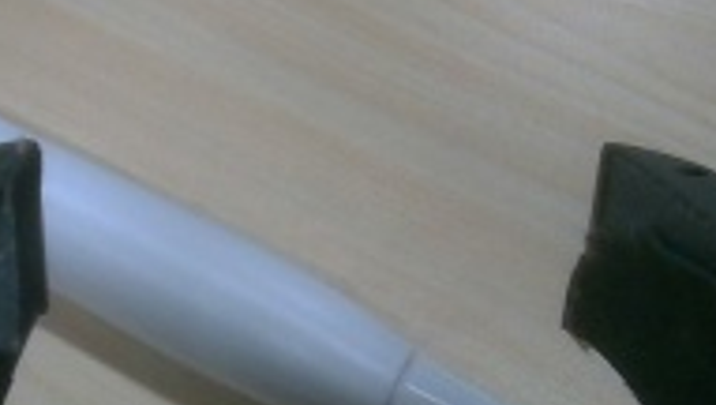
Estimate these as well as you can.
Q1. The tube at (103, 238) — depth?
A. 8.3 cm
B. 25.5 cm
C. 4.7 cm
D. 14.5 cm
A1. D

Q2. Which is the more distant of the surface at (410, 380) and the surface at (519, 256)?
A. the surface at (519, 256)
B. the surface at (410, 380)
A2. A

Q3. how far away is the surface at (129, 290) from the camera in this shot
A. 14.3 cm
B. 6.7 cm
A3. A

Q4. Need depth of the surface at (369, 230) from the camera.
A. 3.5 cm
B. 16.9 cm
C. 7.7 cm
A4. B

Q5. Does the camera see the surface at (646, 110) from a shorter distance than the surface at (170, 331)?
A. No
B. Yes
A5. A

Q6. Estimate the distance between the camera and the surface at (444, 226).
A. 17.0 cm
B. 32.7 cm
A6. A

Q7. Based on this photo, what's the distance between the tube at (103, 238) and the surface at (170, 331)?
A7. 2.1 cm

